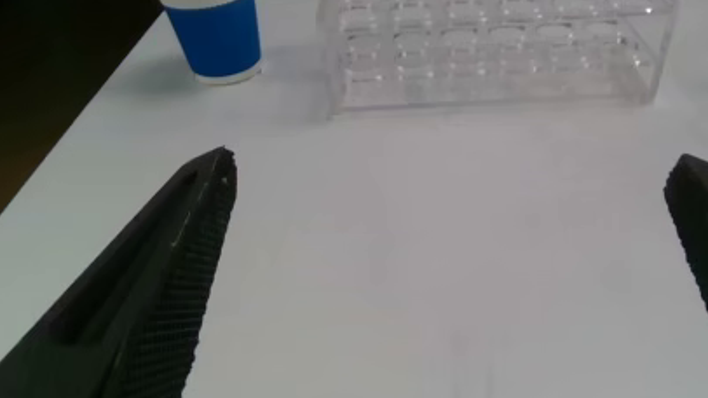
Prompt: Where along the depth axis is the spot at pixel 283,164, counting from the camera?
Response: 380 mm.

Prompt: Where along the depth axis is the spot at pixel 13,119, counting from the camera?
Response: 2034 mm.

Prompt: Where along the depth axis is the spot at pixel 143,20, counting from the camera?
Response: 2569 mm.

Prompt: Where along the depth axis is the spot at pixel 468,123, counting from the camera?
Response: 391 mm.

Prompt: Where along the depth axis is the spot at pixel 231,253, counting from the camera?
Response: 323 mm.

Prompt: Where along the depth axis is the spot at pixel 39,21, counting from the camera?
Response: 2660 mm.

